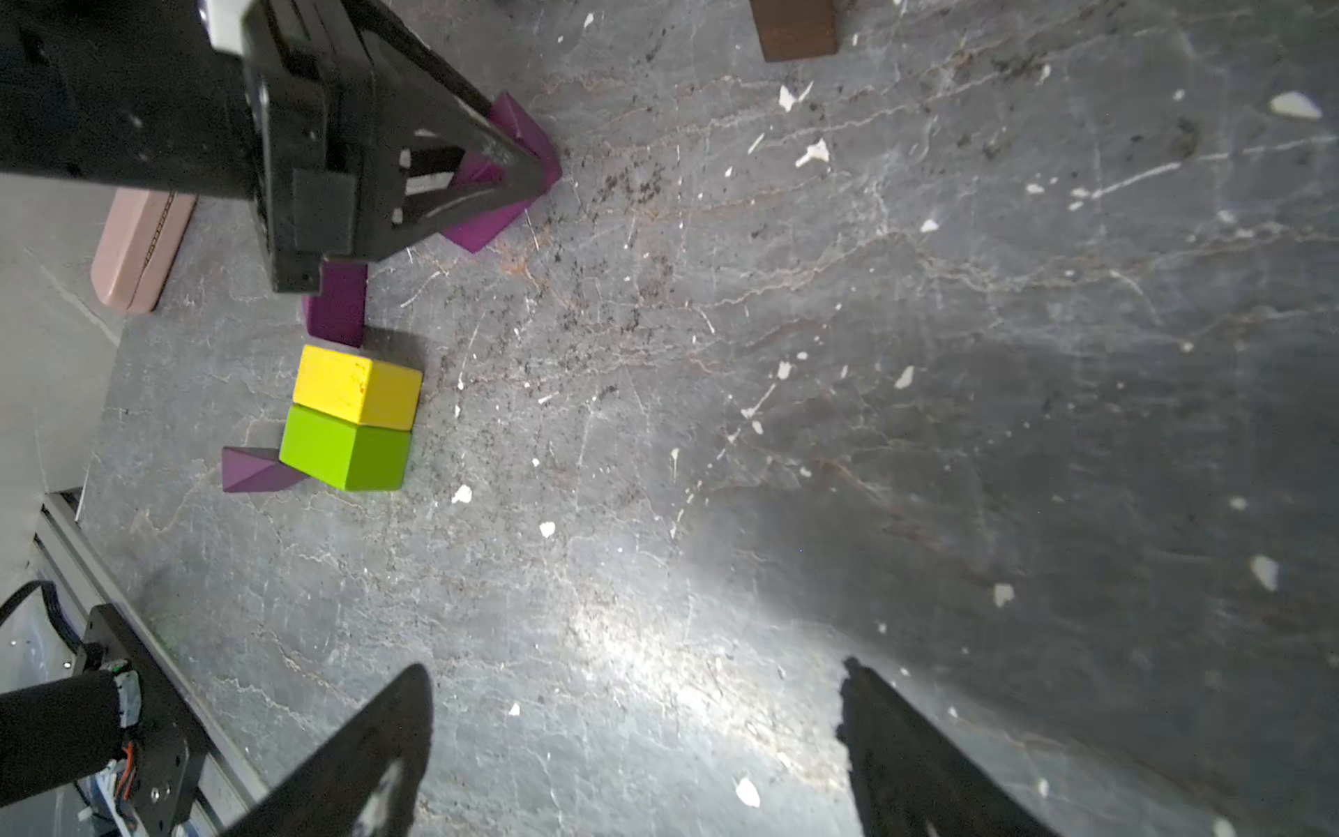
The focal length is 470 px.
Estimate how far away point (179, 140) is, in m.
0.129
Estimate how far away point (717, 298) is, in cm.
17.8
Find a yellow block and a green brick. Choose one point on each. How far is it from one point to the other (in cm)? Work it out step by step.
Yellow block: pixel (360, 390), depth ≈ 22.0 cm
Green brick: pixel (356, 457), depth ≈ 22.1 cm
Difference in the image plane ≈ 2.9 cm
Depth difference = 22.1 − 22.0 = 0.1 cm
Distance = √(difference in the image plane² + depth difference²) = √(2.9² + 0.1²) = 2.9 cm
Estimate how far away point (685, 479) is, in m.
0.176
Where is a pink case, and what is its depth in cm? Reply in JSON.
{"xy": [146, 222], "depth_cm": 37.9}
